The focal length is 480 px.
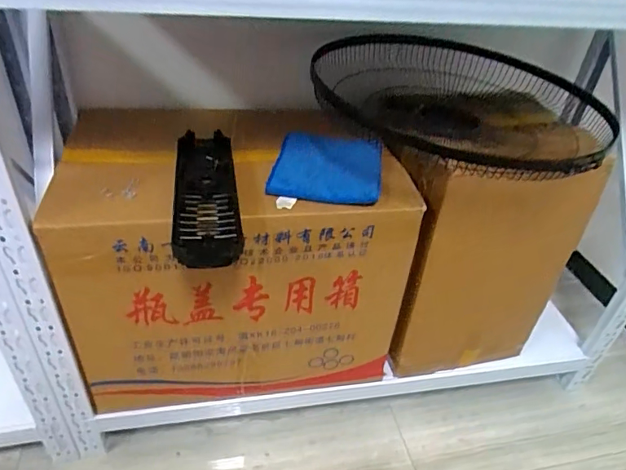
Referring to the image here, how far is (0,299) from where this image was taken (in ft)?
2.403

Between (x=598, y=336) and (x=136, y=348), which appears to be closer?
(x=136, y=348)

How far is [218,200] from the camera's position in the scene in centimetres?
72.0

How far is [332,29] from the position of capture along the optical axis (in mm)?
816

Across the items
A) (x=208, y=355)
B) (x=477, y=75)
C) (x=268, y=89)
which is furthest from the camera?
(x=268, y=89)

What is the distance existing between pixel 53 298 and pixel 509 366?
0.956m

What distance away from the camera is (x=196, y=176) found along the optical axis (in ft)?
2.612

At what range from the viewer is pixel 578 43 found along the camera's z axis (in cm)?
110.3

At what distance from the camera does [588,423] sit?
3.850ft

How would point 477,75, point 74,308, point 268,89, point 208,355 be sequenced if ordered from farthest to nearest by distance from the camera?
point 268,89 > point 477,75 > point 208,355 > point 74,308

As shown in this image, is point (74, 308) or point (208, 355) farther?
point (208, 355)

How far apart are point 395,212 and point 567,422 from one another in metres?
0.806

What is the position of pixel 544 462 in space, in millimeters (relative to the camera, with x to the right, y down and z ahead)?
(525, 514, 1097)

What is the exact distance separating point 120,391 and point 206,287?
304mm

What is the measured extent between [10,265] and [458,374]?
0.906m

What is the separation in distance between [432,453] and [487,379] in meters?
0.207

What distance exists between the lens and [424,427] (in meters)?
1.127

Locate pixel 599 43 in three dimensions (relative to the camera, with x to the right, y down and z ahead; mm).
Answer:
(619, -413, 1046)

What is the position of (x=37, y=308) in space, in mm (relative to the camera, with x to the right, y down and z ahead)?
(-429, 115, 755)

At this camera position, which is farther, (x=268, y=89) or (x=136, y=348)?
(x=268, y=89)

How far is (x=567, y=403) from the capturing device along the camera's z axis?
1.207 meters

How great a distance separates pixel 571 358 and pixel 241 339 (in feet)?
2.643

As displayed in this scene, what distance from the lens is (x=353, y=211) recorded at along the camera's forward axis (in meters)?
0.747
